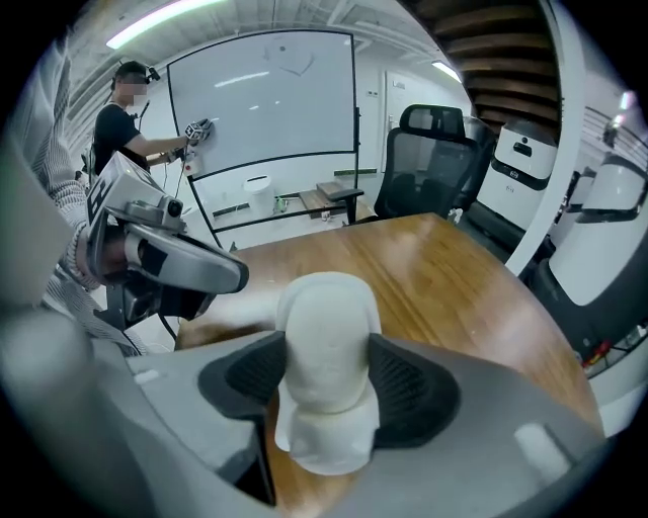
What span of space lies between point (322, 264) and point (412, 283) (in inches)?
5.70

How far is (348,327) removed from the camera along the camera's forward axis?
92mm

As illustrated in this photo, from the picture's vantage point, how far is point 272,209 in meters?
2.187

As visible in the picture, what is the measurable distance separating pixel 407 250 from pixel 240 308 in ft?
0.975

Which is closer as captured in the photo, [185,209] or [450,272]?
[450,272]

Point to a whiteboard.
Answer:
[263,102]

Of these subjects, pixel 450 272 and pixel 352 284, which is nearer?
pixel 352 284

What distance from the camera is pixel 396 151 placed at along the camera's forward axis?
0.744 m

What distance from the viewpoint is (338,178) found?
2558mm

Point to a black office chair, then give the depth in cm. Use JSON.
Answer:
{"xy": [436, 142], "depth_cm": 54.5}

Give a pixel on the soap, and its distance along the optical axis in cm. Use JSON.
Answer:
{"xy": [324, 333], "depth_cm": 9.1}

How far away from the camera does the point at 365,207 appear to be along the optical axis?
1.451 metres

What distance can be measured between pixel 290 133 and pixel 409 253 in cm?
95.0

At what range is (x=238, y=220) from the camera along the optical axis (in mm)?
2161

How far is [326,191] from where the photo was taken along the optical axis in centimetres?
218.7

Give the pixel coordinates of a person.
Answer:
(122, 126)

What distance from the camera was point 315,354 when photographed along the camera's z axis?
0.288 ft

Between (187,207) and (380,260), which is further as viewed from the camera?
(187,207)

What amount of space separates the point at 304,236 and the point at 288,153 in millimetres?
792

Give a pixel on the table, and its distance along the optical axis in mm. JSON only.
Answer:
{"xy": [455, 283], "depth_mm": 200}

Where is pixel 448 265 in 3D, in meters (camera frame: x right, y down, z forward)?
(0.221, 0.013, 0.229)

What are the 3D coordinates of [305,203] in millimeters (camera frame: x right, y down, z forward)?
(-277, -793, 2139)
